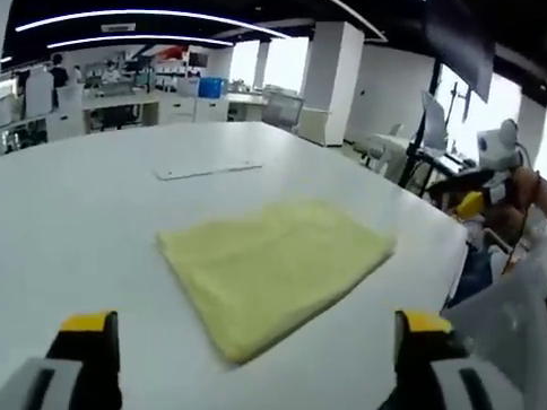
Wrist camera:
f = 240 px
**farther from camera: point (x=352, y=22) or the template strip located at (x=208, y=171)?
[A] point (x=352, y=22)
[B] the template strip located at (x=208, y=171)**
[A]

**How far from the camera would you say point (x=425, y=291) is?
[A] 1448 millimeters
[B] 157 millimeters
[C] 330 millimeters
[D] 691 millimeters**
[C]

**What's the 3D distance the template strip located at (x=208, y=171) to point (x=425, y=291)?
[A] 304 millimeters
[B] 552 millimeters**
[B]

